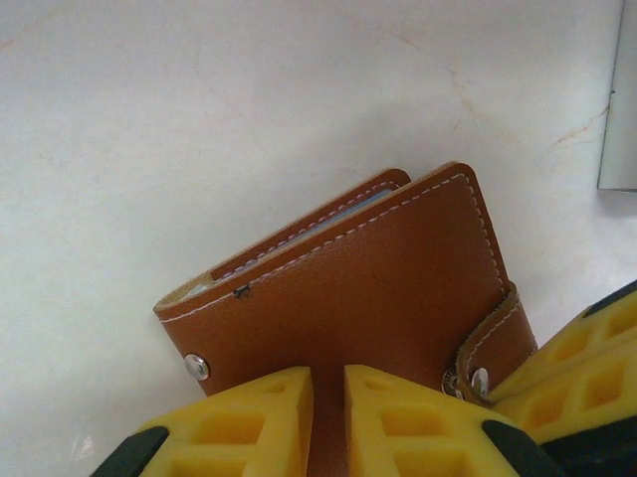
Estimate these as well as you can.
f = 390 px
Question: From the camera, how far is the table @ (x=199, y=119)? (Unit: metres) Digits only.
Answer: 0.091

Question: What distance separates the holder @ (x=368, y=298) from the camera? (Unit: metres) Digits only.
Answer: 0.093

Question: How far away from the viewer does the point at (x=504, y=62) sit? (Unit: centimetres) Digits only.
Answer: 11.7

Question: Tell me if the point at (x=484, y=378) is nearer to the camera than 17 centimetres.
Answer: yes

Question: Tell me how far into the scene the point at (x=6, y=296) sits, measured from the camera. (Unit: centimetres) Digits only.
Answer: 8.2

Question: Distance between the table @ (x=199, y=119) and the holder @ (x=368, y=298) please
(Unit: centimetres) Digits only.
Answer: 5.8

